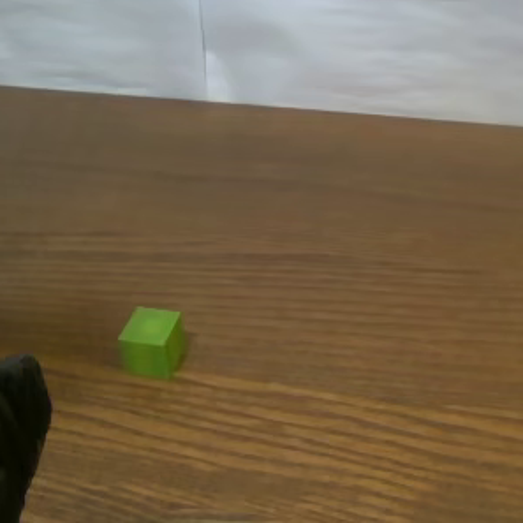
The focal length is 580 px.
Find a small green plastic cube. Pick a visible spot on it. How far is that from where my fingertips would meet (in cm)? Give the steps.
Where the fingertips would meet: pixel (328, 389), depth: about 9.9 cm
Small green plastic cube: pixel (150, 338), depth: about 30.5 cm
Forward = object depth - fingertip depth = 30.5 - 9.9 = 20.6 cm
Right of the fingertips: about -9.3 cm
Down from the fingertips: about 3.7 cm
Total distance = sqrt(forward^2 + right^2 + down^2) = sqrt(20.6^2 + (-9.3)^2 + 3.7^2) = 22.9 cm
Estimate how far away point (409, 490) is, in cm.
26.4
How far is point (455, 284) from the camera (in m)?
0.39
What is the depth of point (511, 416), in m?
0.30
